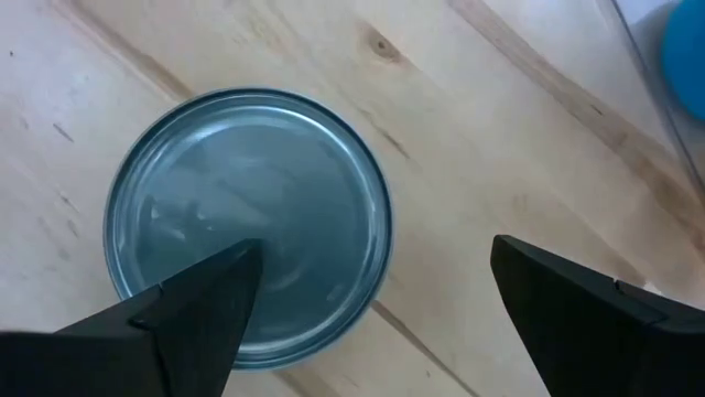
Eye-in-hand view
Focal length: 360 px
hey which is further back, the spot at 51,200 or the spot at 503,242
The spot at 51,200.
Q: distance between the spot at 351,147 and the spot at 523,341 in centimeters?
7.2 cm.
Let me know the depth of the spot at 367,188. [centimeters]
11.3 cm.
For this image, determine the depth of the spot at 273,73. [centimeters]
14.1 cm.
